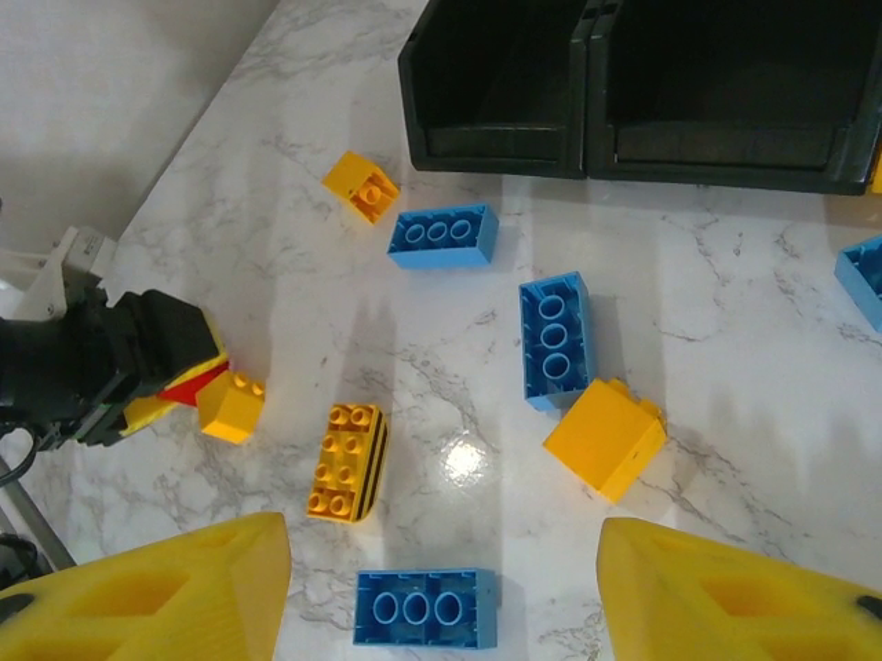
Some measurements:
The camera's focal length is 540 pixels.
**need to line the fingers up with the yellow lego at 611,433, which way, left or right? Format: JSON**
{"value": "right"}

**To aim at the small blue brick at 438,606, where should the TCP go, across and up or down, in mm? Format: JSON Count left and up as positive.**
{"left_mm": 2, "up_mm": -134}

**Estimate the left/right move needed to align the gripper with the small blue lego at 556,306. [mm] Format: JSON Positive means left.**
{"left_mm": -56}

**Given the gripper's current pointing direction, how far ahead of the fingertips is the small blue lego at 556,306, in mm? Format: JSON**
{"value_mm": 188}

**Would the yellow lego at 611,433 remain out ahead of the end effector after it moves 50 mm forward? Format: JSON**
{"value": true}

